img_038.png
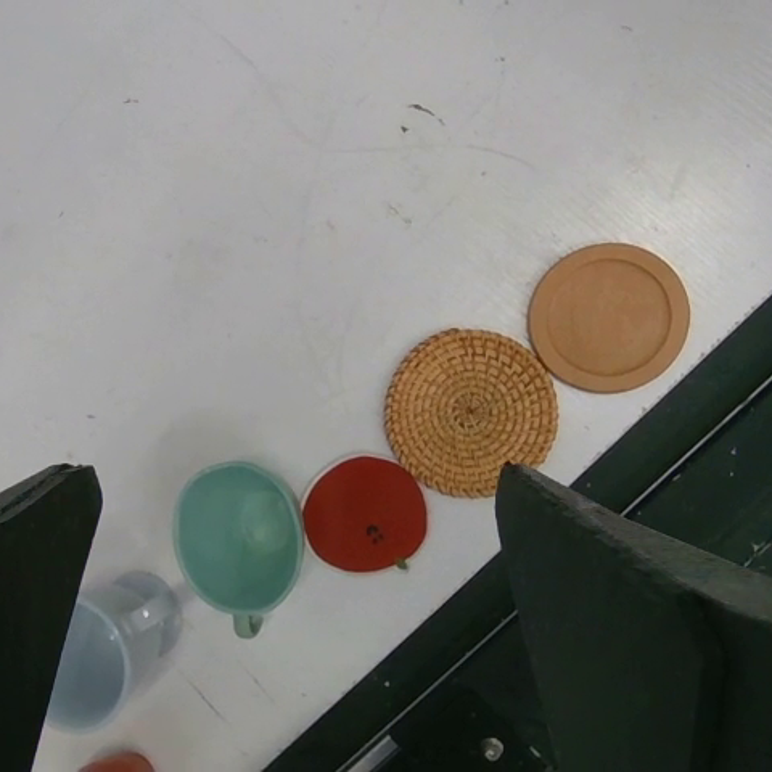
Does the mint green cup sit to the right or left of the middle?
left
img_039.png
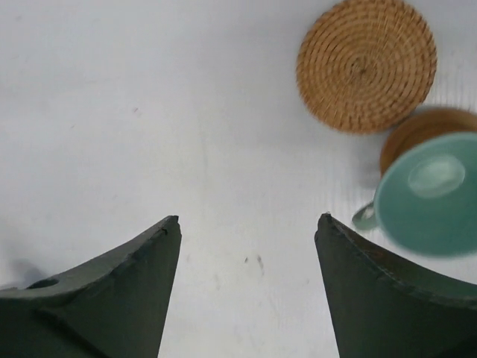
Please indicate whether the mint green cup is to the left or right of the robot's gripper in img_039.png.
right
